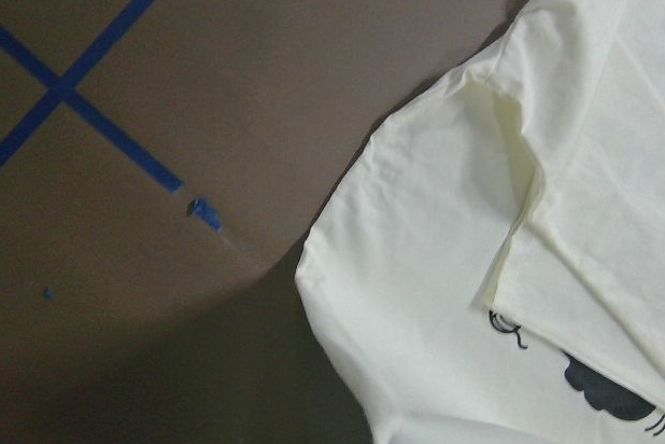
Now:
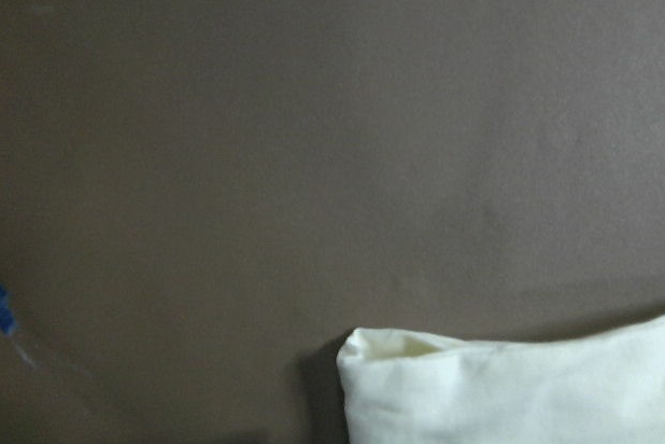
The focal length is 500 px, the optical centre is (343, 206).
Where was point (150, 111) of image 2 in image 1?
[278, 126]
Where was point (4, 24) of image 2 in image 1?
[205, 85]
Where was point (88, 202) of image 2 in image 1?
[250, 171]
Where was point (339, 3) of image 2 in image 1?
[366, 71]
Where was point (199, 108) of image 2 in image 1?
[301, 124]
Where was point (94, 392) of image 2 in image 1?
[257, 263]
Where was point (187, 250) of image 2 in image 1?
[299, 193]
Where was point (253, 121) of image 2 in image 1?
[327, 129]
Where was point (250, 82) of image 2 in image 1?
[325, 110]
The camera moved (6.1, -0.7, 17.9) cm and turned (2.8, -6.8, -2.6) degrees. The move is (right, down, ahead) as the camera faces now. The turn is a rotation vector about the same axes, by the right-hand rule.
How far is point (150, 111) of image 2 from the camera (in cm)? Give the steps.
In image 1: (278, 126)
Lens distortion: small
With the camera's turn undone = (278, 126) rotated by (-2.8, 6.8, 2.6) degrees = (341, 150)
Disparity in x = 341 - 150 = 191 px
Pixels from centre = 341 - 343 = -2 px
Depth = (focal length * move right - pixels from centre * move ahead) / disparity = (500 * 6.1 - (-2) * 17.9) / 191 = (3050 - (-35.8)) / 191 = 3085.8 / 191 = 16.2 cm
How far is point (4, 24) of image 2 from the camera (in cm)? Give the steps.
In image 1: (205, 85)
Lens distortion: small
With the camera's turn undone = (205, 85) rotated by (-2.8, 6.8, 2.6) degrees = (273, 109)
Disparity in x = 273 - 4 = 269 px
Pixels from centre = 273 - 343 = -70 px
Depth = (focal length * move right - pixels from centre * move ahead) / disparity = (500 * 6.1 - (-70) * 17.9) / 269 = (3050 - (-1253)) / 269 = 4303 / 269 = 16.0 cm
